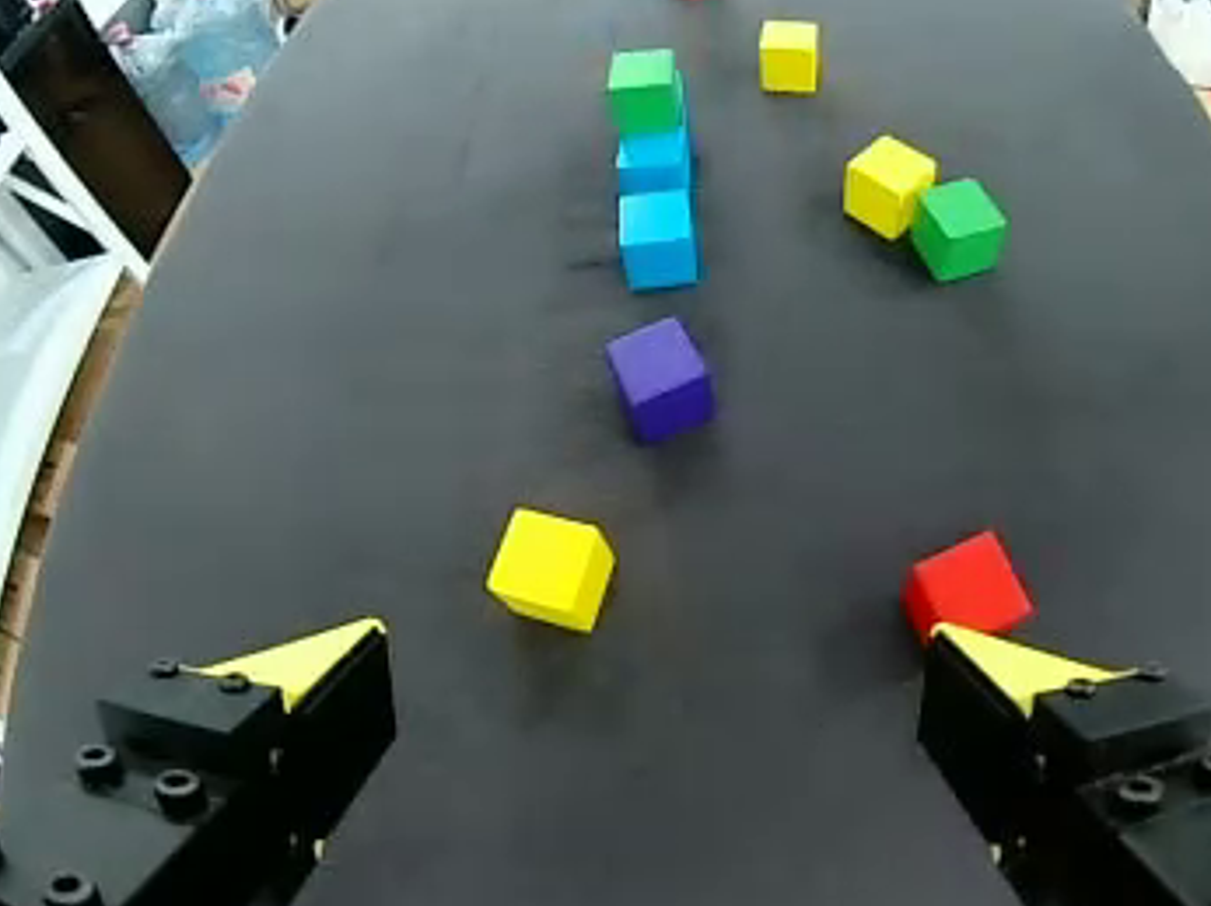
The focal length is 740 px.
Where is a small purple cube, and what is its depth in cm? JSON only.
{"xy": [663, 376], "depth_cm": 26.5}
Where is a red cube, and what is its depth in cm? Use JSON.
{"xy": [964, 585], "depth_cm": 20.8}
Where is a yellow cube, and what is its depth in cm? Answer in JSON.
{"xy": [554, 561], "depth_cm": 23.1}
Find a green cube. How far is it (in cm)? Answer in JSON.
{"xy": [957, 229], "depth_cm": 28.5}
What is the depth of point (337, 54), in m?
0.507
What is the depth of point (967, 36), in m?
0.412
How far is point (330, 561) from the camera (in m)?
0.271
